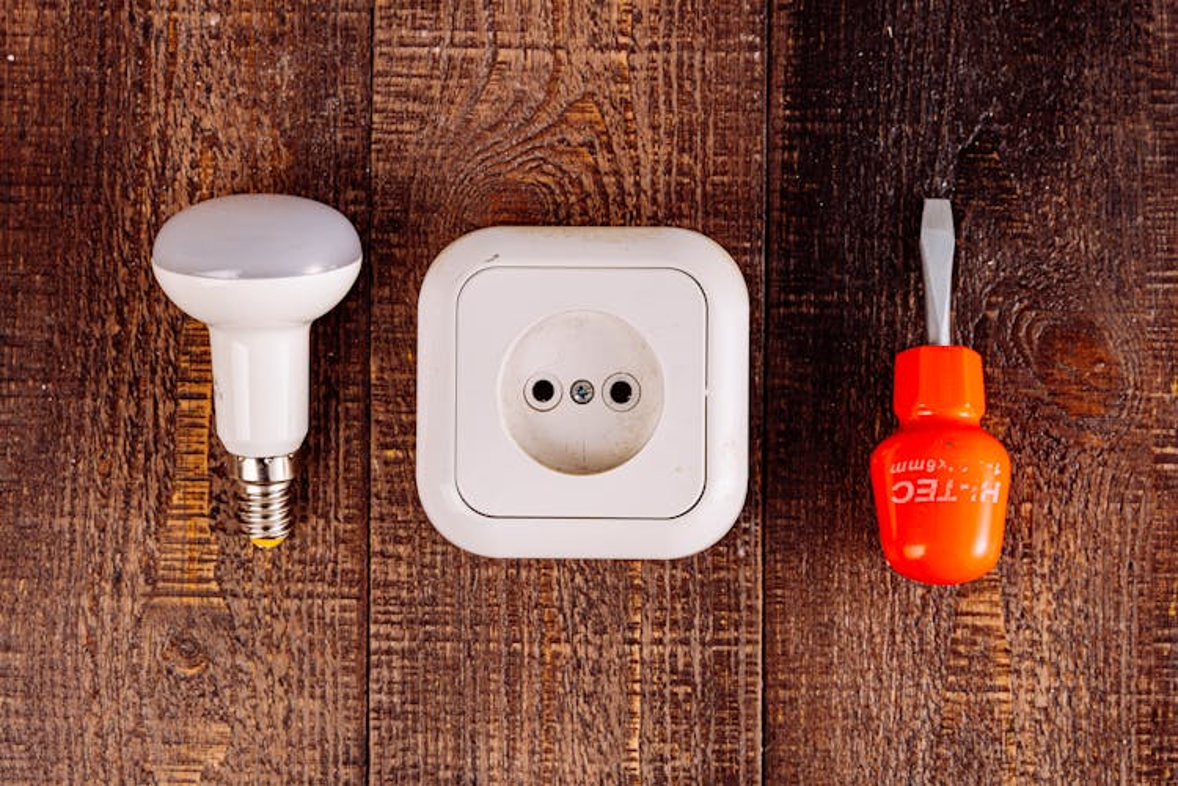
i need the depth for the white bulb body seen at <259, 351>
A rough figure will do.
approximately 44 cm
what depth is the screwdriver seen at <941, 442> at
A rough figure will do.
approximately 43 cm
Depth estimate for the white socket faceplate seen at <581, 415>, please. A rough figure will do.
approximately 45 cm
